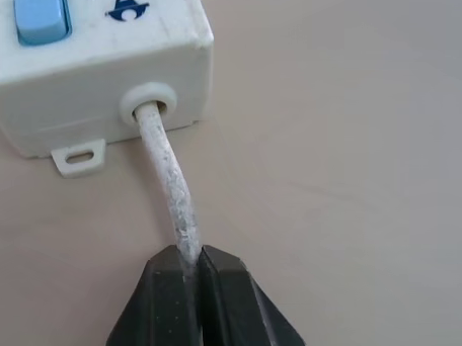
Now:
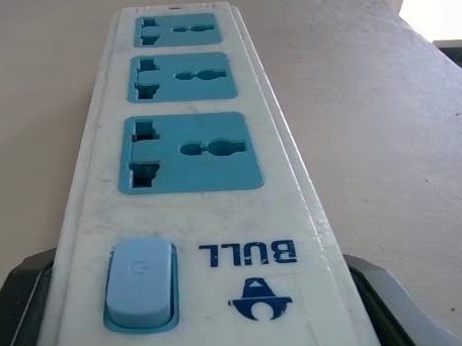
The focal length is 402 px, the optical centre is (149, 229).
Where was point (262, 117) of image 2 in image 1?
out of view
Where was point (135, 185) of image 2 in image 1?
out of view
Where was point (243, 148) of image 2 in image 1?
out of view
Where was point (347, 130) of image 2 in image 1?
out of view
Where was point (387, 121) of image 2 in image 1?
out of view
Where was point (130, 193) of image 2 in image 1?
out of view
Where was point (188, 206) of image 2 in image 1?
out of view
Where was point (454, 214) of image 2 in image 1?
out of view
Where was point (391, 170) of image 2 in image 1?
out of view
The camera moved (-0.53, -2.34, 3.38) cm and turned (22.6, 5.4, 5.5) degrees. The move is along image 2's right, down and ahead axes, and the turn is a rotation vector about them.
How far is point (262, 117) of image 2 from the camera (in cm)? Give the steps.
Same point in image 1: out of view, so can't triangulate
Estimated depth ≈ 10.7 cm
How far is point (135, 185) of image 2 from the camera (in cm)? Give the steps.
Same point in image 1: out of view, so can't triangulate
Estimated depth ≈ 9.3 cm
